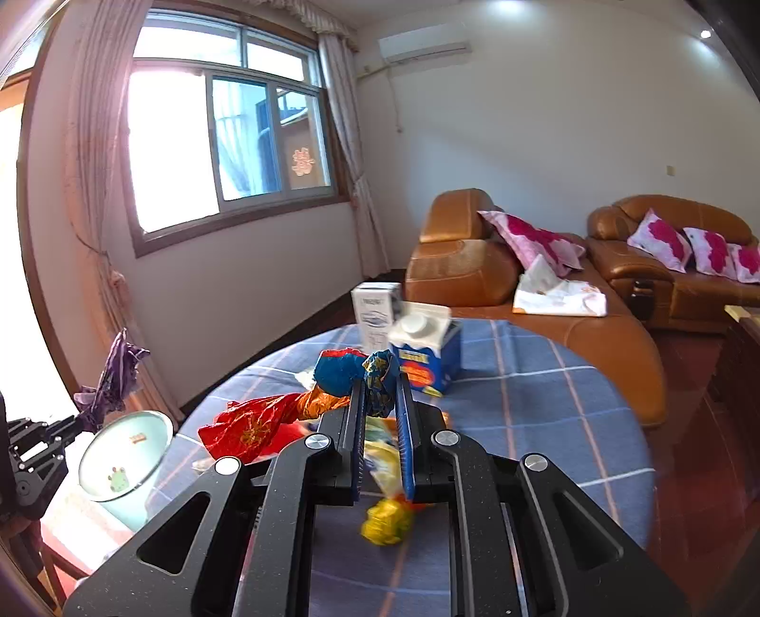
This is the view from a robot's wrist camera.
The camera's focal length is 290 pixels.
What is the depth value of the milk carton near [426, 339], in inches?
13.5
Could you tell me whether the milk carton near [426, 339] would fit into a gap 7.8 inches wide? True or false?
true
